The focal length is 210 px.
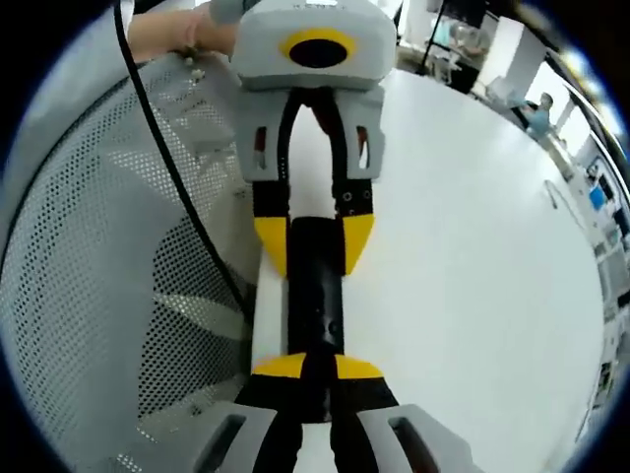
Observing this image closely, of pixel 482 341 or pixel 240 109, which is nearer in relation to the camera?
pixel 240 109

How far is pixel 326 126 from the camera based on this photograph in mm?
113

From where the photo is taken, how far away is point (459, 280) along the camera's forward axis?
0.526 ft

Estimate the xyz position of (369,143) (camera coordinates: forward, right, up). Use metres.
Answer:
(0.105, 0.031, 0.064)

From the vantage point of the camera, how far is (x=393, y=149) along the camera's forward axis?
0.223 m

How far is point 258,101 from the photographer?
3.56 inches

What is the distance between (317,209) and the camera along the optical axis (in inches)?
7.03

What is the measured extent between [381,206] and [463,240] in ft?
0.317

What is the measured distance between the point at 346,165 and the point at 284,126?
0.044 m

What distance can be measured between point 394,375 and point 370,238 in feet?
0.373

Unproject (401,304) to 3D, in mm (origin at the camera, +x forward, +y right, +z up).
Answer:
(152, 67, -39)

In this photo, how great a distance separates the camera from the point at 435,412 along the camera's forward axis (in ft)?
0.375

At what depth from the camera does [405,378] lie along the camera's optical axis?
128mm

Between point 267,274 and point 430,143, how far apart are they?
0.933 feet

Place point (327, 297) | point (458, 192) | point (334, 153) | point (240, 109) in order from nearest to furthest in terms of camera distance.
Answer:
1. point (240, 109)
2. point (334, 153)
3. point (327, 297)
4. point (458, 192)

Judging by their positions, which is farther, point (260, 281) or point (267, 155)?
point (260, 281)

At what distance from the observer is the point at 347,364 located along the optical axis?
9.1 cm

